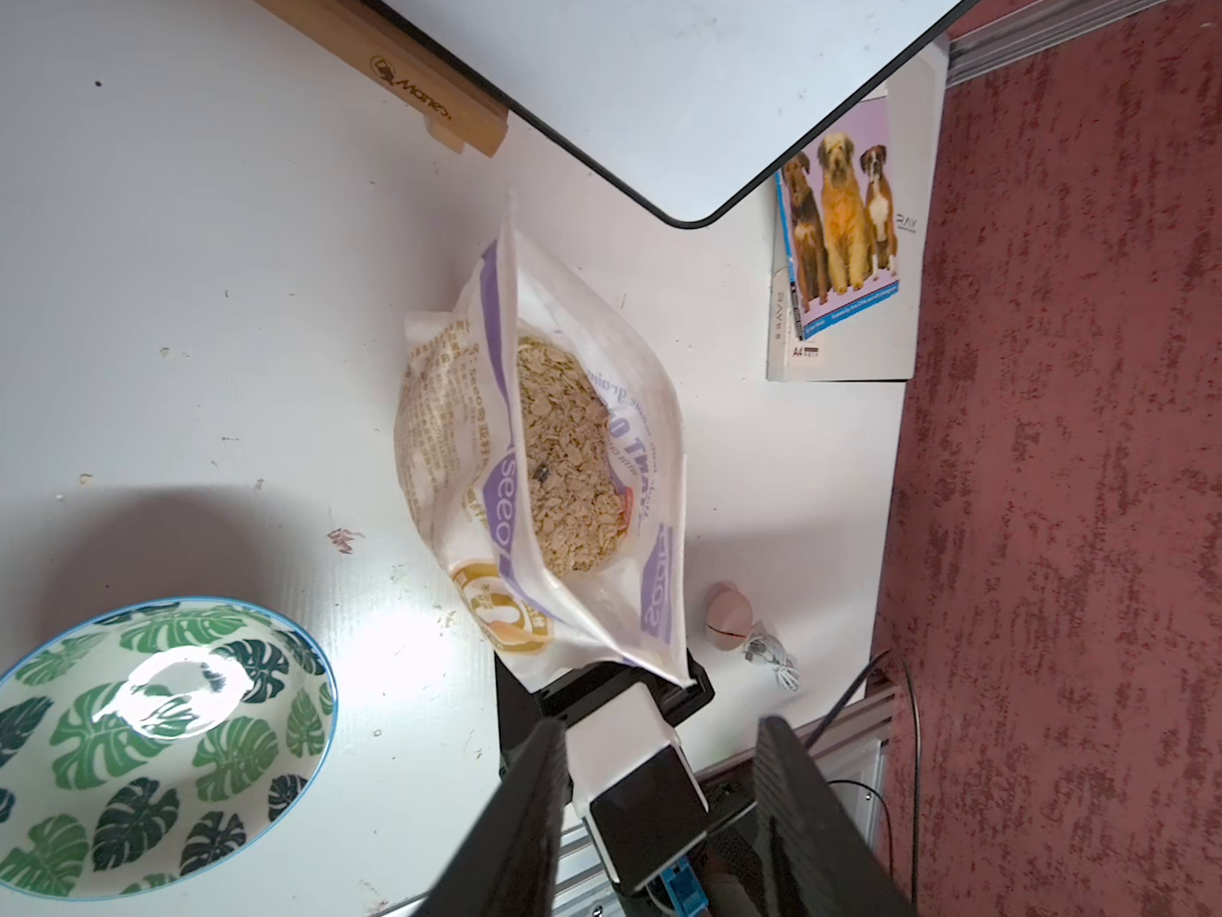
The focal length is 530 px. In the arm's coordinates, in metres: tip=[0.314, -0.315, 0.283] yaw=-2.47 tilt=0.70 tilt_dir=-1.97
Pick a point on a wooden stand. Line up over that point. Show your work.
Wooden stand: at (357, 35)
Spot straight below the gripper: (388, 478)
Error right in the picture ≈ -0.007 m
Error up in the picture ≈ 0.194 m
Picture right, in the arm's axes = (cos(yaw), sin(yaw)) = (cos(-2.47), sin(-2.47)) = (-0.783, -0.622)
Picture up, in the arm's axes = (-sin(yaw), cos(yaw)) = (0.622, -0.783)
Move = error right × picture right + error up × picture up = -0.007 × (-0.783, -0.622) + 0.194 × (0.622, -0.783) = (0.126, -0.148) m
Goal = tip + move = (0.314, -0.315) + (0.126, -0.148) = (0.440, -0.463) m
Distance to move = √(0.126² + (-0.148)²) = 0.194 m
Lined up before the move (within 0.02 m)? 0.194 ≥ 0.02, so no
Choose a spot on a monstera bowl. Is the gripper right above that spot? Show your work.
Monstera bowl: at (144, 746)
Spot straight below the gripper: (388, 478)
Error right in the picture ≈ -0.115 m
Error up in the picture ≈ -0.105 m
Picture right, in the arm's axes = (cos(yaw), sin(yaw)) = (cos(-2.47), sin(-2.47)) = (-0.783, -0.622)
Picture up, in the arm's axes = (-sin(yaw), cos(yaw)) = (0.622, -0.783)
Move = error right × picture right + error up × picture up = -0.115 × (-0.783, -0.622) + (-0.105) × (0.622, -0.783) = (0.025, 0.154) m
Goal = tip + move = (0.314, -0.315) + (0.025, 0.154) = (0.339, -0.161) m
Distance to move = √(0.025² + 0.154²) = 0.156 m
Lined up (within 0.02 m)? 0.156 ≥ 0.02, so no
